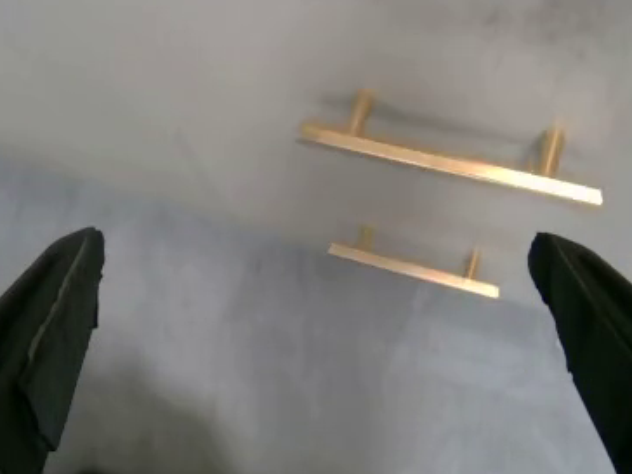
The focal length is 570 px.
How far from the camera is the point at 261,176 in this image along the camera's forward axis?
46.5 centimetres

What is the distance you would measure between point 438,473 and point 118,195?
549mm

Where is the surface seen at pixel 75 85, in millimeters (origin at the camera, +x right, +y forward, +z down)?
(-178, 412, -112)

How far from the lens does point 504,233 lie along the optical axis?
417 mm

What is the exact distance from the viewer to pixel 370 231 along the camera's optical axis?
1.652ft

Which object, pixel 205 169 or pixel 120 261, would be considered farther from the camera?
pixel 120 261

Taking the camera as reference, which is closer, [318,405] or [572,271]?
[572,271]

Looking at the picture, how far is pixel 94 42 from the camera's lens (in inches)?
13.37

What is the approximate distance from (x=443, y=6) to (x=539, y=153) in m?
0.114

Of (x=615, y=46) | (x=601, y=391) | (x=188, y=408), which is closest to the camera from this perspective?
(x=601, y=391)

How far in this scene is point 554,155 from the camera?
29.9 centimetres

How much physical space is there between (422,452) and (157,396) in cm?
32.6

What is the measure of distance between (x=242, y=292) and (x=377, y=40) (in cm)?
50.2

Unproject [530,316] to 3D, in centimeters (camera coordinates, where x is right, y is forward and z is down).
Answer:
(24.6, 66.7, 9.3)

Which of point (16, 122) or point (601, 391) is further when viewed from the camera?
point (16, 122)

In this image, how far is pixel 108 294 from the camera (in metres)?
0.748

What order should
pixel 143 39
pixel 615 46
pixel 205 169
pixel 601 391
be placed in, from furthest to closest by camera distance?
pixel 205 169 > pixel 143 39 > pixel 615 46 > pixel 601 391

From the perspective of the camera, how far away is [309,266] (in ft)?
2.355

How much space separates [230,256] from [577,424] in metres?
0.450

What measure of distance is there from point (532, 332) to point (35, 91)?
566mm

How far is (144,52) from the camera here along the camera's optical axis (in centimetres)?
33.1

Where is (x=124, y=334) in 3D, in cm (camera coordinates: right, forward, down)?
(-25.2, 72.2, 12.8)

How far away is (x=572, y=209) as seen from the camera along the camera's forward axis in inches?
13.93
